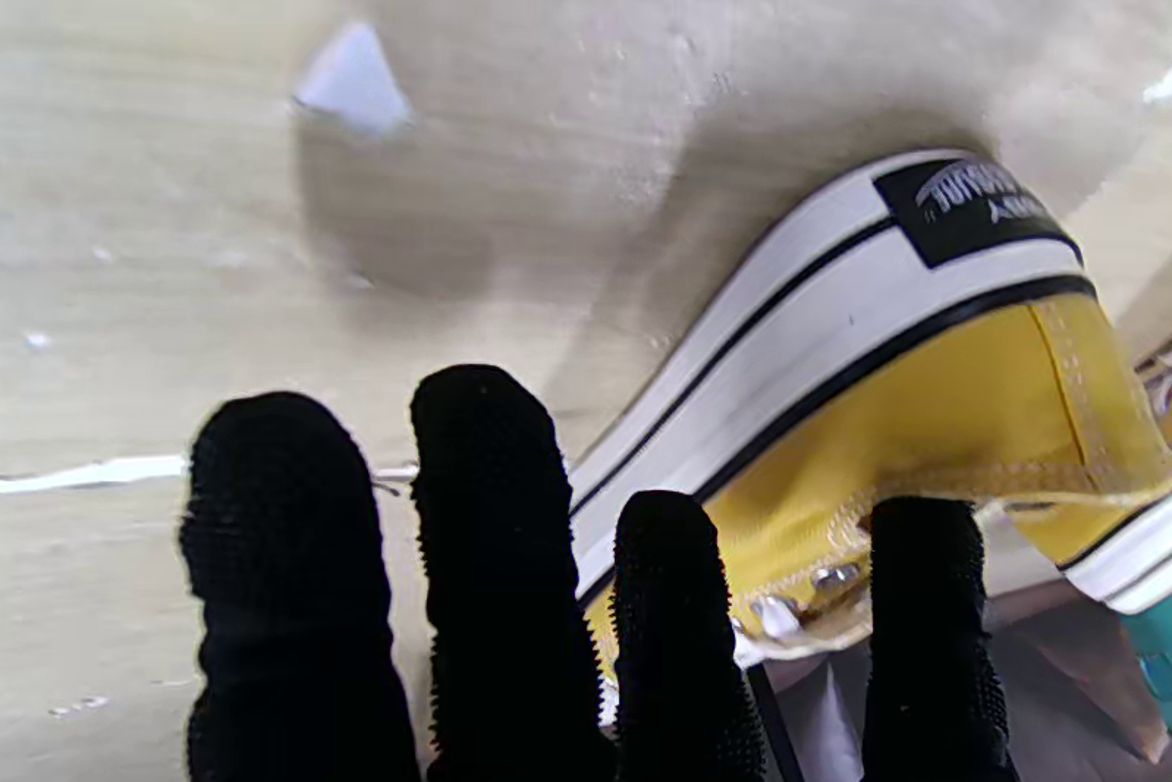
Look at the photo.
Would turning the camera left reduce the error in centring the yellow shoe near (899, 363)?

No.

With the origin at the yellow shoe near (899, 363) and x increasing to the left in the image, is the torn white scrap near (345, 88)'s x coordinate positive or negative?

Positive.

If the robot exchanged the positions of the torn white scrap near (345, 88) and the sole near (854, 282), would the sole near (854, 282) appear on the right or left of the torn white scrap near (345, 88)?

Left.

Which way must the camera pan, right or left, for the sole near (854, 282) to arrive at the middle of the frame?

Right.

